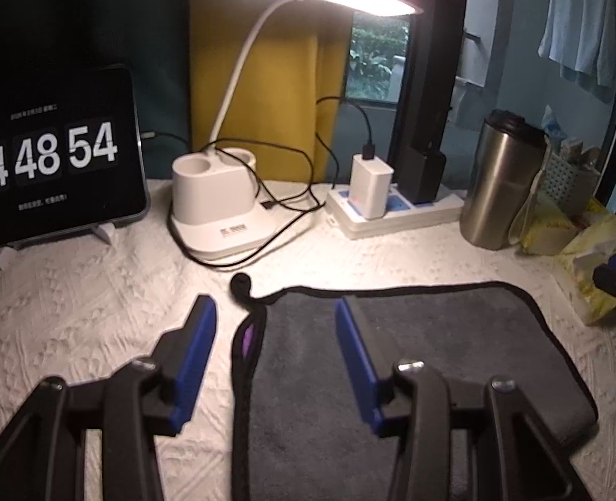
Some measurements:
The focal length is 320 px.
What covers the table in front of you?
A white textured cloth covers the table.
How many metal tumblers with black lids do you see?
Just one.
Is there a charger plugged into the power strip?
Yes, a white charger is plugged into the power strip.
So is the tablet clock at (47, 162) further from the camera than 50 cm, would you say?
No.
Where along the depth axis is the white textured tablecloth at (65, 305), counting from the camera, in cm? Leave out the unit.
22.5
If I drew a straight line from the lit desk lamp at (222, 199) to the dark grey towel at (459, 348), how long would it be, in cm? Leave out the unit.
27.1
